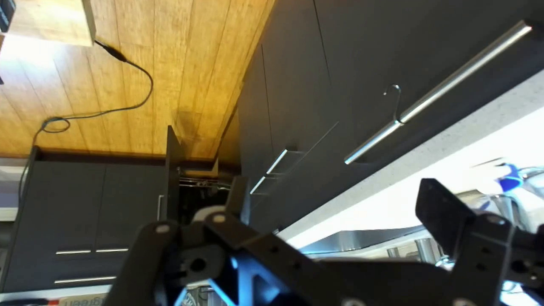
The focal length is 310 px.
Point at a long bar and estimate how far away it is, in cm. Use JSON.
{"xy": [440, 91], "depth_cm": 41.9}
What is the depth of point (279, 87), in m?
1.05
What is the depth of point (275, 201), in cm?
99.3
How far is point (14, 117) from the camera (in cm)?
170.4
